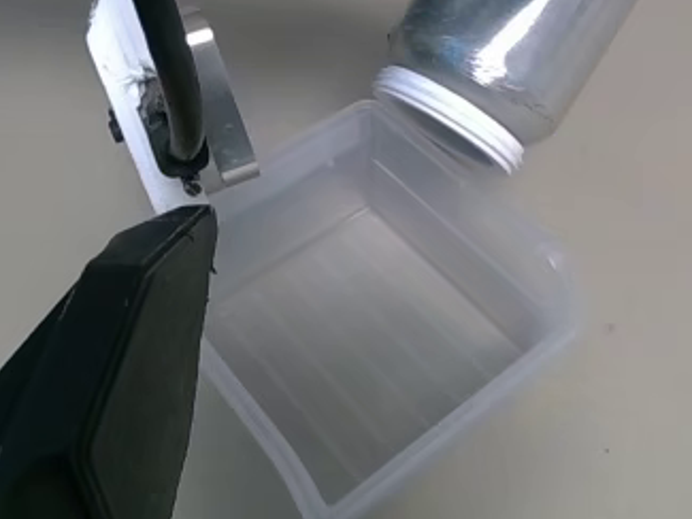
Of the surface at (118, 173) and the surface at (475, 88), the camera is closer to the surface at (475, 88).
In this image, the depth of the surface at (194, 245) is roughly 114 mm.
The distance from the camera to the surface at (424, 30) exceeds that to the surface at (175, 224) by 107 mm.
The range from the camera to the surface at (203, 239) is 118 mm.
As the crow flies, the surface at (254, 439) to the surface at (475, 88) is 128 mm.
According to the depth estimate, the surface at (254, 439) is 265 mm from the camera.
